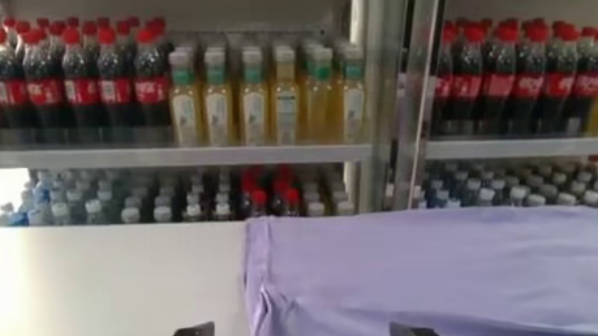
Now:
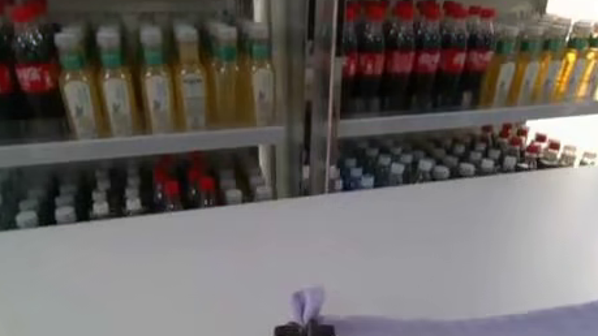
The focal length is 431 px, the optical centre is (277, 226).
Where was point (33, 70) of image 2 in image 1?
[148, 84]
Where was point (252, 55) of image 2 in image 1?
[345, 75]
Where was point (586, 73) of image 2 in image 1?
out of view
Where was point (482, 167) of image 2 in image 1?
[585, 199]
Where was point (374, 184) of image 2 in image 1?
[461, 207]
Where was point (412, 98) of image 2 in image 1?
[509, 122]
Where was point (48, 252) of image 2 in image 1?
[151, 244]
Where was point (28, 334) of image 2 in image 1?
[131, 309]
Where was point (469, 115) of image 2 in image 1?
[574, 142]
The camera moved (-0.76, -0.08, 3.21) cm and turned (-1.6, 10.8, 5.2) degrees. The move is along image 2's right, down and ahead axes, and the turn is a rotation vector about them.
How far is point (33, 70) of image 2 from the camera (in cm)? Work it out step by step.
In image 1: (148, 84)
Lens distortion: small
With the camera's turn undone = (148, 84) rotated by (1.6, -10.8, -5.2) degrees = (37, 75)
Parallax in y = 75 − 70 = 5 px, too small to triangulate
Estimated depth ≈ 77.9 cm
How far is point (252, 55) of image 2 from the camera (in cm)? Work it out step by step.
In image 1: (345, 75)
Lens distortion: small
With the camera's turn undone = (345, 75) rotated by (1.6, -10.8, -5.2) degrees = (249, 61)
Parallax in y = 61 − 55 = 6 px, too small to triangulate
Estimated depth ≈ 89.4 cm
